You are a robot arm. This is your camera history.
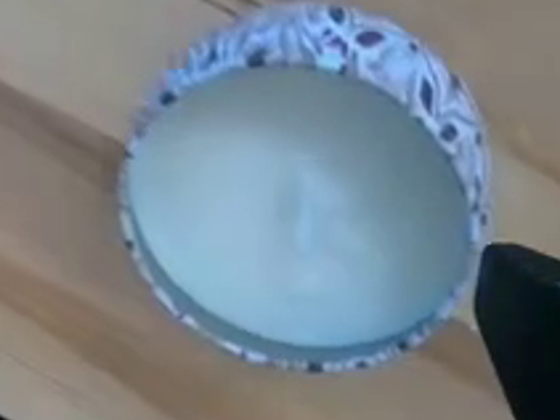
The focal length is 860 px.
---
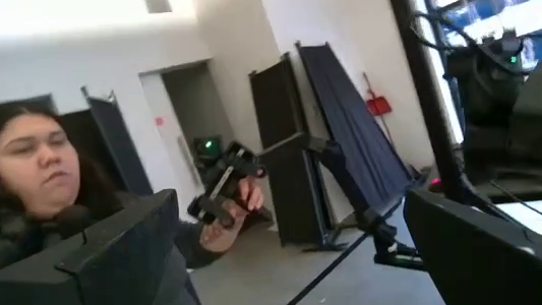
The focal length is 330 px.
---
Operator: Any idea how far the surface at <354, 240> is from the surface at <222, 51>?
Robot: 255.2 cm.
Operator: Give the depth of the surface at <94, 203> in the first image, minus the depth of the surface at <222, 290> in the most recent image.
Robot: -294.7 cm.
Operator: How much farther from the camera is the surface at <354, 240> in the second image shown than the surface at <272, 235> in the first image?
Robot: 307.7 cm.
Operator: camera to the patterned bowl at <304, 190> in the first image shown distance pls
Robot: 15.0 cm.
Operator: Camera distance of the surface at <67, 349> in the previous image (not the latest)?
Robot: 21.5 cm.
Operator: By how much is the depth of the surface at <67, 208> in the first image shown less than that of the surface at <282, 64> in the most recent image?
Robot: 312.8 cm.
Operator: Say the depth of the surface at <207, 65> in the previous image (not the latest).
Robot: 13.5 cm.
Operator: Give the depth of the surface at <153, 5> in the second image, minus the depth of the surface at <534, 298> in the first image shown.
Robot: 353.1 cm.
